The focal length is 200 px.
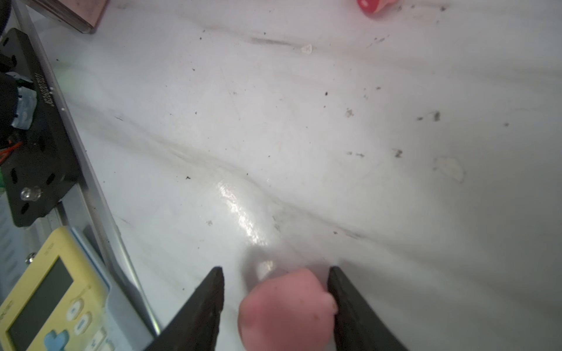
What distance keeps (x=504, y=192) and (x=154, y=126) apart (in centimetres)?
19.9

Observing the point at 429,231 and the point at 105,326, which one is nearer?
the point at 429,231

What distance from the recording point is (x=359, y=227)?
0.098 m

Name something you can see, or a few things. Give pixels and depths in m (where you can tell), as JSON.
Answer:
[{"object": "pink pig", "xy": [285, 310]}, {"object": "table", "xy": [303, 121], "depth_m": 0.113}]

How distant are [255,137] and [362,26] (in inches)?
3.33

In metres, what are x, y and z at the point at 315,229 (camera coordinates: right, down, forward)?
(0.022, 0.031, 0.103)

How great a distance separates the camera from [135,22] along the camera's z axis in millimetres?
167

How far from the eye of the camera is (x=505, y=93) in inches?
3.48

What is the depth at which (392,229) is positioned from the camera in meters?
0.093

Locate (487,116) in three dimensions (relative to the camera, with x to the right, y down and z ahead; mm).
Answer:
(97, -21, 89)

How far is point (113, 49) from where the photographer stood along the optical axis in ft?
0.559

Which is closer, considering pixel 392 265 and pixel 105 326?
pixel 392 265

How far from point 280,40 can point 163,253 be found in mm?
149

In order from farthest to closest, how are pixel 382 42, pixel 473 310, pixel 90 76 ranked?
pixel 90 76 > pixel 382 42 > pixel 473 310

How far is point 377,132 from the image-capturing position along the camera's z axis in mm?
101

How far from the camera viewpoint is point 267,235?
0.110m

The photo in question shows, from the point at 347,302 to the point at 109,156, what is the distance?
183 mm

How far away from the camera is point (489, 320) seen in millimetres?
80
